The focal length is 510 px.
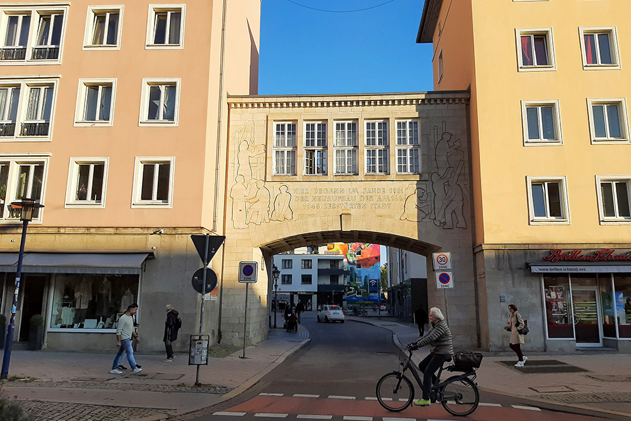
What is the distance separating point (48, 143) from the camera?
64.3 ft

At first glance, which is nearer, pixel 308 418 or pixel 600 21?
pixel 308 418

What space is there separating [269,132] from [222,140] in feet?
6.56

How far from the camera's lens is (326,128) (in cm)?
2180

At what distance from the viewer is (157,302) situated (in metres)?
18.0

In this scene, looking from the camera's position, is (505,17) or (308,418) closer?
(308,418)

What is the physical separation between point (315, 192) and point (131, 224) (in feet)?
23.7

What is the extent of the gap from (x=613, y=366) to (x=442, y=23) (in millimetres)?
19817

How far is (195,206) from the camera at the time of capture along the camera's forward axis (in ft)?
61.5

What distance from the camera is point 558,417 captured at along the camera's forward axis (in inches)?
351

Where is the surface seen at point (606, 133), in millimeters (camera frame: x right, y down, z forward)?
(11081, -2936, 19531)

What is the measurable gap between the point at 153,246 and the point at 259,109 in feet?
24.1

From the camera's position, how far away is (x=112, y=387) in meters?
11.0

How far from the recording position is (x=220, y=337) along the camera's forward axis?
2005 cm

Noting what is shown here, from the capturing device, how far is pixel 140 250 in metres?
18.3

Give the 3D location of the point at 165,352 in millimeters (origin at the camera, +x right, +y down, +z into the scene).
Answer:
(-5142, 4851, 17500)

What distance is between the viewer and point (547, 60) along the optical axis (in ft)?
66.8

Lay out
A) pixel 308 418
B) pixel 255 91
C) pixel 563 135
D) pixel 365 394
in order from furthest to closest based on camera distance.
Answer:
1. pixel 255 91
2. pixel 563 135
3. pixel 365 394
4. pixel 308 418

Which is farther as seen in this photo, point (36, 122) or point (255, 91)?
point (255, 91)

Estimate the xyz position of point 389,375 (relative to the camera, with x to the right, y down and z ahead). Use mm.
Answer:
(1327, 2947, 9164)

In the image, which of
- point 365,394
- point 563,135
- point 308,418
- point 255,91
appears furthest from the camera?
point 255,91

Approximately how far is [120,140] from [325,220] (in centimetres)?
853

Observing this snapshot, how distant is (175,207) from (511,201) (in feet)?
40.9
